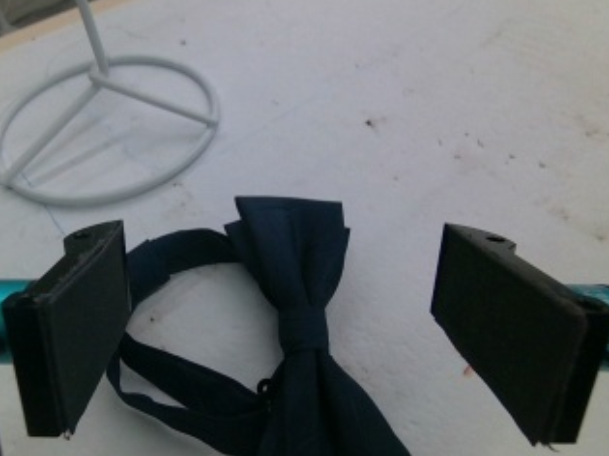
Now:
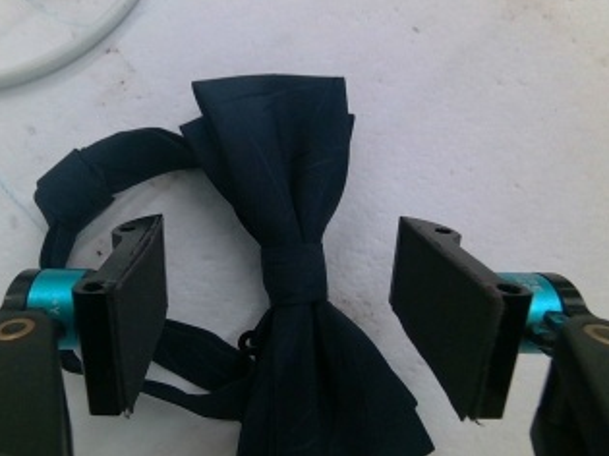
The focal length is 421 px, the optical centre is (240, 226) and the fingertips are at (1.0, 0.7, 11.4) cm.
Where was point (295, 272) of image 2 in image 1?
[303, 326]
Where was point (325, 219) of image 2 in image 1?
[328, 294]
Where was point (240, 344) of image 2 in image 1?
[259, 390]
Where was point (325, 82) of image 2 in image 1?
[328, 204]
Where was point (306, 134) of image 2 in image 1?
[313, 236]
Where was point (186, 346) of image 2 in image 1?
[216, 393]
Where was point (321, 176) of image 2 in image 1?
[325, 263]
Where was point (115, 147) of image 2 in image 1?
[175, 239]
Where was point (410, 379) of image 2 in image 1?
[403, 435]
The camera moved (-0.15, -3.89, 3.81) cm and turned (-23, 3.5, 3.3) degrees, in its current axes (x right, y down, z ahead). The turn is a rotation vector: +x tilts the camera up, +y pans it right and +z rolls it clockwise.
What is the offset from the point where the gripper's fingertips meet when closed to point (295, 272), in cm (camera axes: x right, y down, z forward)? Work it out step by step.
Same point in image 1: (303, 326)
Lens distortion: small
With the camera's turn undone = (303, 326) rotated by (23, -3.5, -3.3) degrees = (277, 151)
Disparity in y = 151 - 272 = -121 px
Pixels from centre = 151 - 226 = -75 px
Depth = (focal length * move down - pixels from centre * move ahead) / disparity = (421 * (-3.89) - (-75) * 3.81) / (-121) = (-1637.69 - (-285.75)) / (-121) = -1351.94 / (-121) = 11.2 cm
Right of the camera = (x - centre x) * depth / focal length = (295 - 240) * 11.2 / 421 = 1.5 cm
Down from the camera = (y - centre y) * depth / focal length = (272 - 226) * 11.2 / 421 = 1.2 cm
Offset = (right, down, depth) - fingertips = (1.5, 1.2, 11.2) - (1.0, 0.7, 11.4) = (0.5, 0.5, -0.2) cm
Would the fingertips close on that exact spot? yes
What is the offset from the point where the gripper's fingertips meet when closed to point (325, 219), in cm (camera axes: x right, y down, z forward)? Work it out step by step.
Same point in image 1: (328, 294)
Lens distortion: small
With the camera's turn undone = (328, 294) rotated by (23, -3.5, -3.3) degrees = (301, 118)
Disparity in y = 118 - 219 = -101 px
Pixels from centre = 118 - 226 = -108 px
Depth = (focal length * move down - pixels from centre * move ahead) / disparity = (421 * (-3.89) - (-108) * 3.81) / (-101) = (-1637.69 - (-411.48)) / (-101) = -1226.21 / (-101) = 12.1 cm
Right of the camera = (x - centre x) * depth / focal length = (325 - 240) * 12.1 / 421 = 2.4 cm
Down from the camera = (y - centre y) * depth / focal length = (219 - 226) * 12.1 / 421 = -0.2 cm
Offset = (right, down, depth) - fingertips = (2.4, -0.2, 12.1) - (1.0, 0.7, 11.4) = (1.4, -0.9, 0.7) cm
Would the fingertips close on that exact spot? maybe
